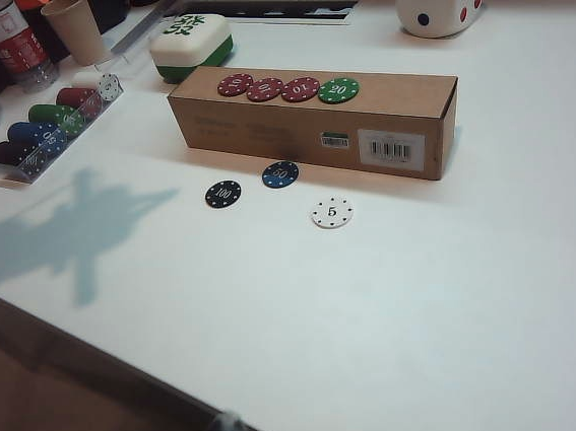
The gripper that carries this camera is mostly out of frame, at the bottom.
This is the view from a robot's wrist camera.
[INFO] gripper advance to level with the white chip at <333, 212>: 32 centimetres
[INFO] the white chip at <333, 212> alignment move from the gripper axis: 6 centimetres to the right / 12 centimetres down
